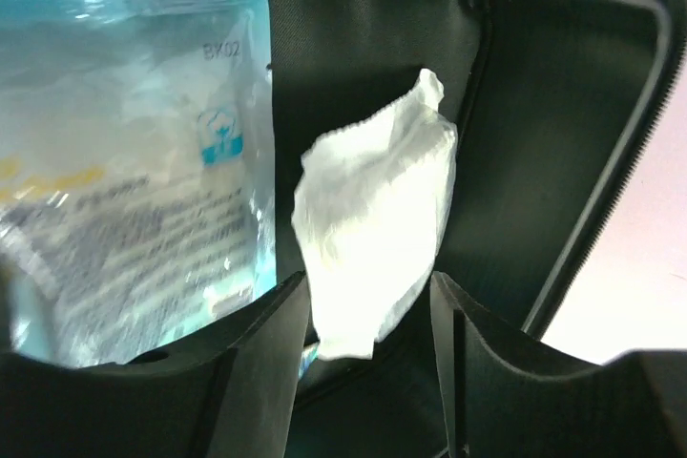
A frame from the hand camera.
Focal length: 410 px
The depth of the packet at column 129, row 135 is 96 mm.
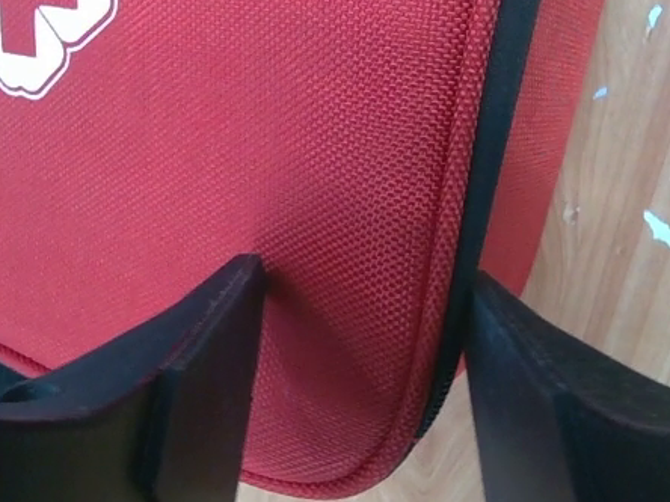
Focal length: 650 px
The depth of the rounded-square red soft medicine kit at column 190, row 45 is 143 mm.
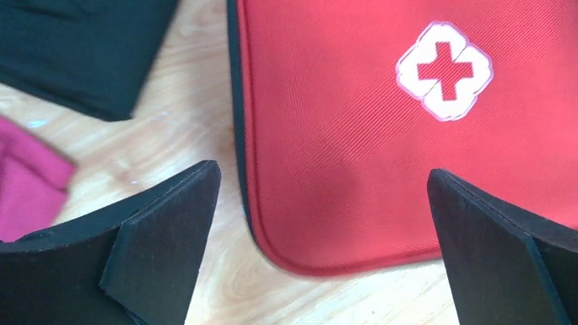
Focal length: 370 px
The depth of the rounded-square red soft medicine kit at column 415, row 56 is 230 mm.
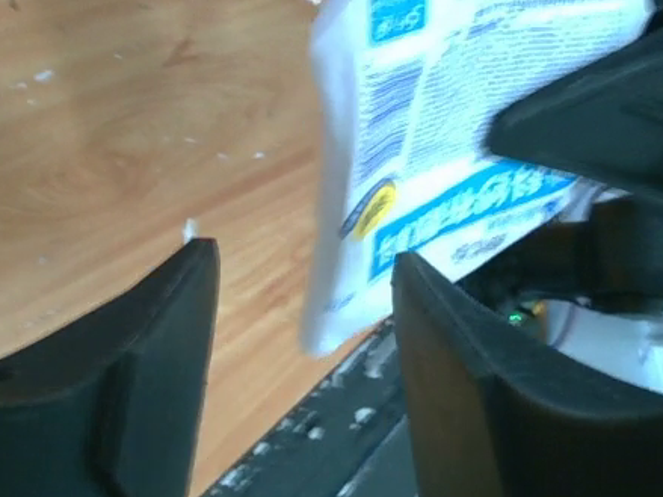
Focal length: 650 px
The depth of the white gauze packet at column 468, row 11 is 138 mm.
